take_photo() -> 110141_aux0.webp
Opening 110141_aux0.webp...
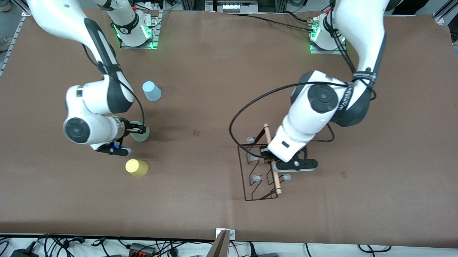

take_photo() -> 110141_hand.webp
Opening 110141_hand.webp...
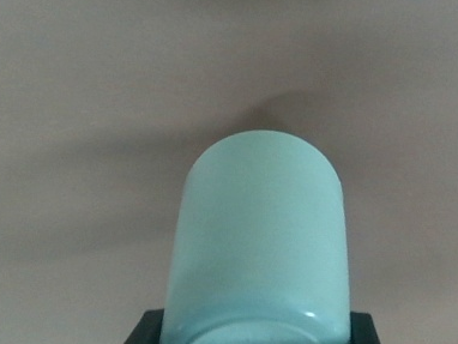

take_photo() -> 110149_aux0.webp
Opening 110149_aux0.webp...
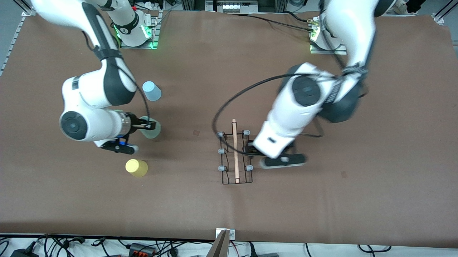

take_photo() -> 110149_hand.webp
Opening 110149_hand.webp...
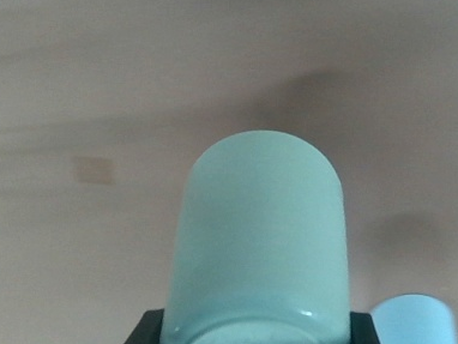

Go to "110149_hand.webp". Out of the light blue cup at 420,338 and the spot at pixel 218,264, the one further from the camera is the light blue cup at 420,338.
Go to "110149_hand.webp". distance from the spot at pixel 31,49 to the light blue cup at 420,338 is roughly 358 mm
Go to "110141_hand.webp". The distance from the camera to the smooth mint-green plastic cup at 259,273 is 132 mm.
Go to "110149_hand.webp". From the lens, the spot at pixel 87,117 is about 350 mm away.
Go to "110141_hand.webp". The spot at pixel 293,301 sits 126 mm from the camera.
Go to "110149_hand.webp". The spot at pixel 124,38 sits 316 mm from the camera.
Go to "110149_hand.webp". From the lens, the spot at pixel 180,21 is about 304 mm away.
